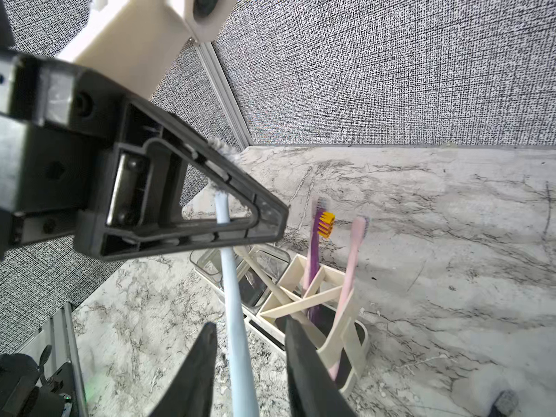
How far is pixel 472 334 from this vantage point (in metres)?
0.28

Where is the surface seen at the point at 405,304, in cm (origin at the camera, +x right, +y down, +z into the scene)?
(16.1, 11.5, 32.7)

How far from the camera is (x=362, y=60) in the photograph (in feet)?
1.65

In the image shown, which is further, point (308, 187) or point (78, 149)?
point (308, 187)

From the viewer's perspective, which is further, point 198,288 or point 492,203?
point 198,288

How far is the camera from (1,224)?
64 millimetres

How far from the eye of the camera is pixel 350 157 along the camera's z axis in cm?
62.1

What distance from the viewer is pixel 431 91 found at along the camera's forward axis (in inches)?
18.38

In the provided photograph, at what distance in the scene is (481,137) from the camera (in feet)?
1.52

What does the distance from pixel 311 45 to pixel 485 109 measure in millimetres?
353

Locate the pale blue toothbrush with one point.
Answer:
(233, 288)

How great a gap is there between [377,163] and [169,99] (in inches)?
23.92

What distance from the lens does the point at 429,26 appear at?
0.41 meters

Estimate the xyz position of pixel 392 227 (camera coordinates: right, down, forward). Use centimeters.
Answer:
(19.0, 2.9, 42.1)

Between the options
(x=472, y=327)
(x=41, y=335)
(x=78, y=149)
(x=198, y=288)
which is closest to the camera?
(x=78, y=149)

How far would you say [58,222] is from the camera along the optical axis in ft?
0.26

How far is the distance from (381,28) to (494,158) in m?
0.29

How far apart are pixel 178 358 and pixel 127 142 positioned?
0.40 metres
